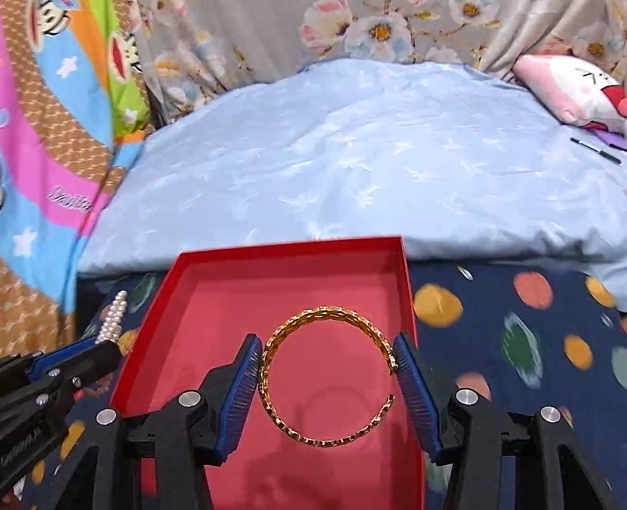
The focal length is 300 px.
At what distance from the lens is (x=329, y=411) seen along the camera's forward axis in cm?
20.9

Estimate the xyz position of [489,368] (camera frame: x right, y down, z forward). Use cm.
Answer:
(14.6, 9.3, 20.3)

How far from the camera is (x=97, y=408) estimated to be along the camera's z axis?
232 mm

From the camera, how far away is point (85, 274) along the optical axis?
38.3 centimetres

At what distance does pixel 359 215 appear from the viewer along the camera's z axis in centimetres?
32.8

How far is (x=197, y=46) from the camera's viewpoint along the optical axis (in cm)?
79.7

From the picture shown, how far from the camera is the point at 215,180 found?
0.459 meters

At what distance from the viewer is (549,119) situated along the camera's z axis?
1.715 ft

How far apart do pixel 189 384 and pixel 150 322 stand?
72 millimetres

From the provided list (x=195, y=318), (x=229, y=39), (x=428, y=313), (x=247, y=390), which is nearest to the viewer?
(x=247, y=390)

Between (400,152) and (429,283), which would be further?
(400,152)

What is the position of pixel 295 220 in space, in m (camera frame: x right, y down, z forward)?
(-0.021, -0.040, 0.341)

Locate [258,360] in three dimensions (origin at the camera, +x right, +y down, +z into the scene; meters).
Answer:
(-0.022, 0.041, 0.111)

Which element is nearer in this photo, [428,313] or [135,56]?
[428,313]

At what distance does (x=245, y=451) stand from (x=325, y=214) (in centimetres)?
25.5

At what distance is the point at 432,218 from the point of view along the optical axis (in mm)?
305

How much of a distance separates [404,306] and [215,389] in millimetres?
195

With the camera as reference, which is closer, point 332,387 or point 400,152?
point 332,387

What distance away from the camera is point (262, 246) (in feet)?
0.972

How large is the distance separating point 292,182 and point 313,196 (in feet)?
0.172

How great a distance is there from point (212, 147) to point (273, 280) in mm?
412

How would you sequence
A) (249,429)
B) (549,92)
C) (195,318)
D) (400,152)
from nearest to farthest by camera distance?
(249,429)
(195,318)
(400,152)
(549,92)

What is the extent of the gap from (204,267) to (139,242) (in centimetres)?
14.0
